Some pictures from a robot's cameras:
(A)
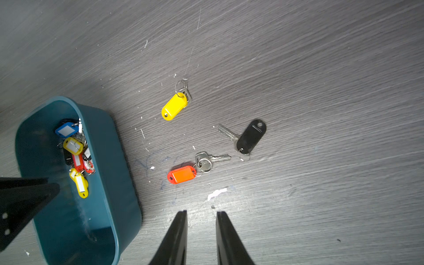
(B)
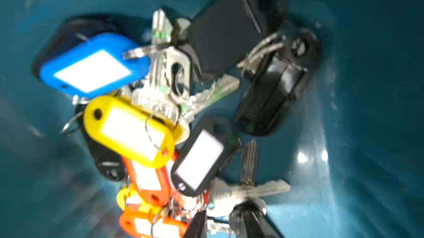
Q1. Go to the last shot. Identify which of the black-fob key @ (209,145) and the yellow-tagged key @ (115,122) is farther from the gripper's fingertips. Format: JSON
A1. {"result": "yellow-tagged key"}

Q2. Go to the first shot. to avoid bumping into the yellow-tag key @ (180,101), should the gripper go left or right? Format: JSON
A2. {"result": "right"}

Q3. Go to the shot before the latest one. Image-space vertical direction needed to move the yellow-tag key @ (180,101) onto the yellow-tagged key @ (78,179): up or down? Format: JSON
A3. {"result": "down"}

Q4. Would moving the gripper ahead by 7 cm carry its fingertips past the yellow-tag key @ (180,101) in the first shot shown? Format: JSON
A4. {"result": false}

